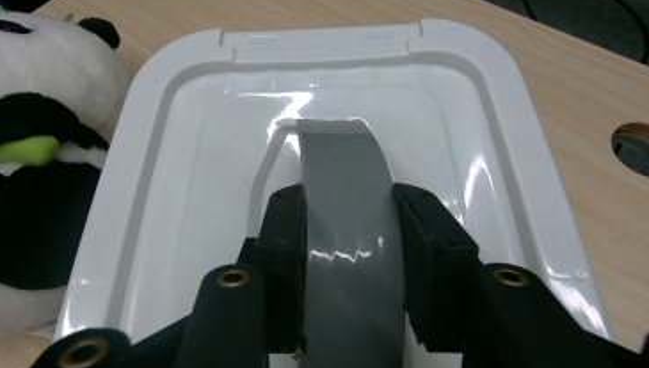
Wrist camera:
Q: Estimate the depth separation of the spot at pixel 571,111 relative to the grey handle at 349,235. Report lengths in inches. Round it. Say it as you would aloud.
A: nine inches
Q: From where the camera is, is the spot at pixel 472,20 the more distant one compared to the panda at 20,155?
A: yes
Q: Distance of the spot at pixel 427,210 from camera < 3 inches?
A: no
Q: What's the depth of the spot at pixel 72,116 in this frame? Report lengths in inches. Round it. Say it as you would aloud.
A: nine inches
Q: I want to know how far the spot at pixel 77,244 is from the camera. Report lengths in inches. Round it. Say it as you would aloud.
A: eight inches
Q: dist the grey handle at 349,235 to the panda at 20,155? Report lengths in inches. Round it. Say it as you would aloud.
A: seven inches
